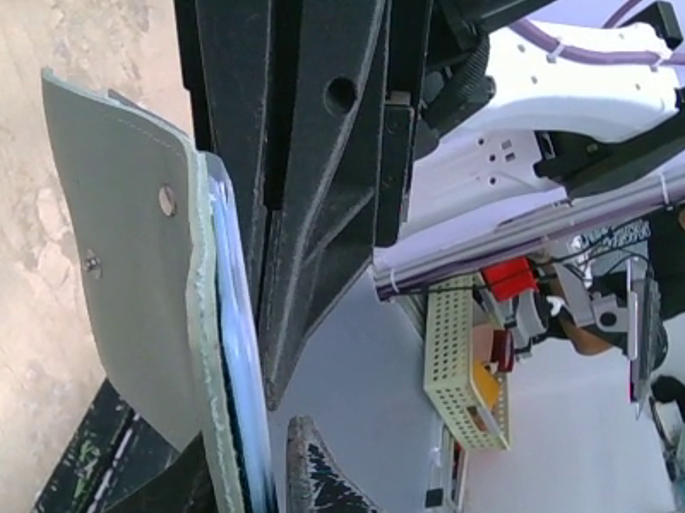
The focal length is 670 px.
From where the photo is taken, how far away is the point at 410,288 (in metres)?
1.068

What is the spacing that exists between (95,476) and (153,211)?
427 millimetres

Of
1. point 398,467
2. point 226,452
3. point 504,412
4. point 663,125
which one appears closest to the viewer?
point 226,452

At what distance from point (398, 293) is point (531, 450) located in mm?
2535

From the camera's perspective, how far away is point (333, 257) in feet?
0.685

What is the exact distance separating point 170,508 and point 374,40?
0.124 m

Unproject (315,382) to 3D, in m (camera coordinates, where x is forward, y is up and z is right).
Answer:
(0.797, -0.152, -0.032)

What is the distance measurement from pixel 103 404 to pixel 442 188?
1.086ft

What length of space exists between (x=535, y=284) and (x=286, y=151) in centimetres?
121.7

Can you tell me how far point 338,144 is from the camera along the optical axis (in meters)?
0.172

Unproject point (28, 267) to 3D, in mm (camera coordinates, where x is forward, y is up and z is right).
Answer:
(486, -8, -236)

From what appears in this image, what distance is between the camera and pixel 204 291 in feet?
0.319

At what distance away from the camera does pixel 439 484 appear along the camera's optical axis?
1025 mm

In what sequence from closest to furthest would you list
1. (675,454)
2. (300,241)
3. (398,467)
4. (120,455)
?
(300,241) → (120,455) → (398,467) → (675,454)

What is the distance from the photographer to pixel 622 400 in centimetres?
324.8

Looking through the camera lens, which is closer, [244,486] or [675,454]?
[244,486]

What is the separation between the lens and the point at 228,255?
104mm

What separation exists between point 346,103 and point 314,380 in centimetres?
64.9

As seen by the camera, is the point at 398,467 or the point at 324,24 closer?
the point at 324,24

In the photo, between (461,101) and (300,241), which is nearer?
(300,241)

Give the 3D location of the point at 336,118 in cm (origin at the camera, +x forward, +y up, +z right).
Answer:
(17.1, 3.4, -0.2)

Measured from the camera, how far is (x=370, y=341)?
0.970 m

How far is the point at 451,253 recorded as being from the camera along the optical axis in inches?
40.23
